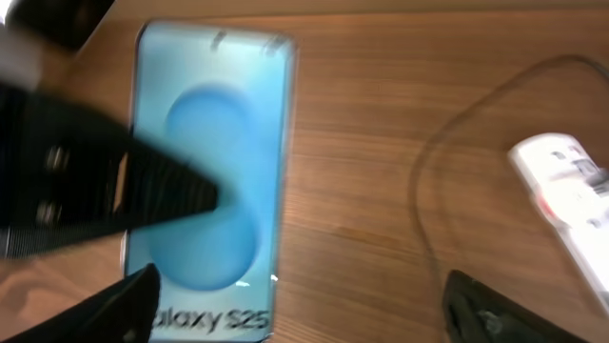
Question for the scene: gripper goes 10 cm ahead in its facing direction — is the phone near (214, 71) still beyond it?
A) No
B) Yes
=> A)
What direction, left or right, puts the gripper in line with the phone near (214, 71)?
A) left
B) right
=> A)
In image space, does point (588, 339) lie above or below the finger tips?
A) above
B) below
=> B)
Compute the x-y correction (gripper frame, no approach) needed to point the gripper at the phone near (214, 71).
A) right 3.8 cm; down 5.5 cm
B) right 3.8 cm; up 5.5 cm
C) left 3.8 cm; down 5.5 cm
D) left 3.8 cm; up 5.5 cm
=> D)
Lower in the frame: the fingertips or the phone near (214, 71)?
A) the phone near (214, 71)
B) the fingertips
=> B)
